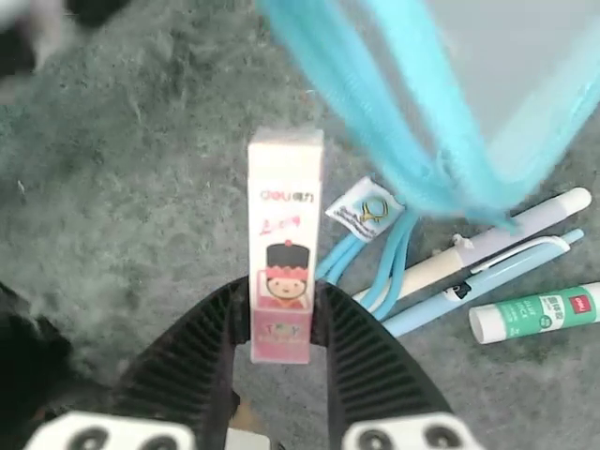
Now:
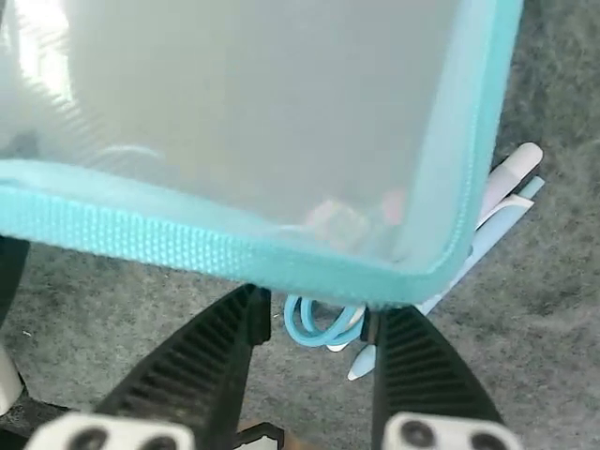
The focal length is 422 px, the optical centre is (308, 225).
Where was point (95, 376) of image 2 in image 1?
[70, 263]
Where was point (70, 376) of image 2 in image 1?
[41, 254]
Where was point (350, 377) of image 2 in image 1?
hidden
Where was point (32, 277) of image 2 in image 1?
[60, 128]
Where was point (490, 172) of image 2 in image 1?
[542, 201]
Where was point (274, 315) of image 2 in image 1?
hidden
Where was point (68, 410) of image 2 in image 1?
[16, 293]
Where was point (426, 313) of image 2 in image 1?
[435, 314]
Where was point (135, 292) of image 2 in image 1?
[166, 187]
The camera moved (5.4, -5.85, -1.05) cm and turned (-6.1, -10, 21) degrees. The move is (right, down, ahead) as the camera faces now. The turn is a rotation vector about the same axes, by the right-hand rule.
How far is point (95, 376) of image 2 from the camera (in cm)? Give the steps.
In image 1: (70, 263)
Lens distortion: small
Without the rotation = (70, 263) rotated by (6.1, 10, -21) degrees = (179, 281)
Disparity in y = 281 - 376 = -95 px
Pixels from centre = 281 - 225 = 56 px
Depth = (focal length * move down - pixels from centre * move ahead) / disparity = (422 * (-5.85) - 56 * (-1.05)) / (-95) = (-2468.7 - (-58.8)) / (-95) = -2409.9 / (-95) = 25.4 cm
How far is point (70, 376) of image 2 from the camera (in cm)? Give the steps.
In image 1: (41, 254)
Lens distortion: small
Without the rotation = (41, 254) rotated by (6.1, 10, -21) degrees = (153, 282)
Disparity in y = 282 - 376 = -94 px
Pixels from centre = 282 - 225 = 57 px
Depth = (focal length * move down - pixels from centre * move ahead) / disparity = (422 * (-5.85) - 57 * (-1.05)) / (-94) = (-2468.7 - (-59.85)) / (-94) = -2408.85 / (-94) = 25.6 cm
